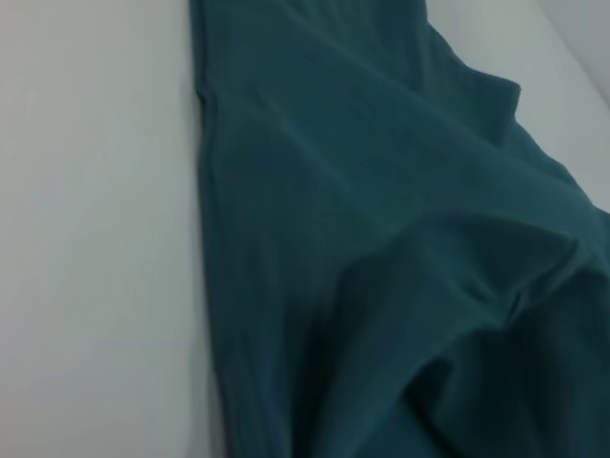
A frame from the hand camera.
(1) Kindly provide the distance between the spot at pixel (473, 6) and the spot at pixel (145, 425).
Options: 40 inches | 23 inches
Solution: 23 inches
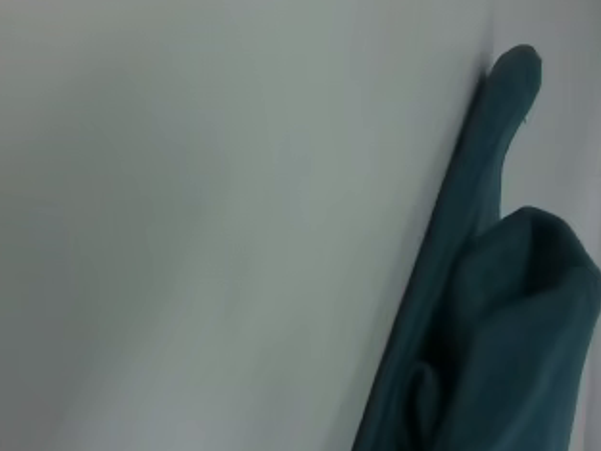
(2) Kindly provide the distance between the spot at pixel (377, 405) and the spot at pixel (563, 139).
Options: 17 inches | 37 inches | 25 inches
Solution: 17 inches
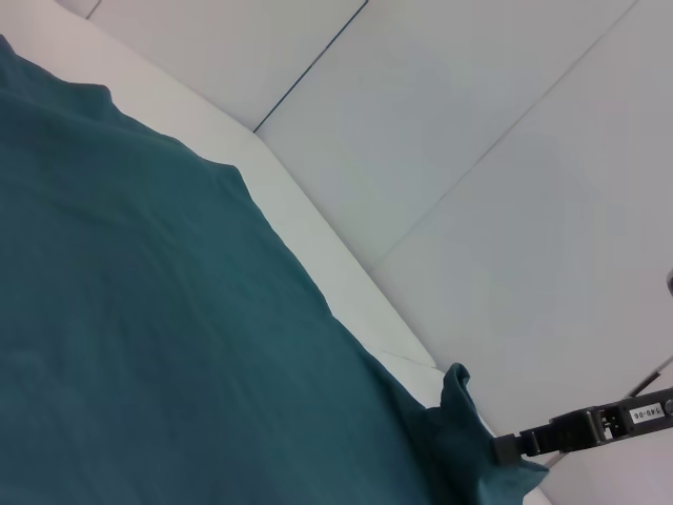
(3) Kindly provide the distance between the spot at pixel (80, 162) and the spot at pixel (525, 423).
Options: 15 inches | 41 inches | 24 inches | 9 inches
Solution: 24 inches
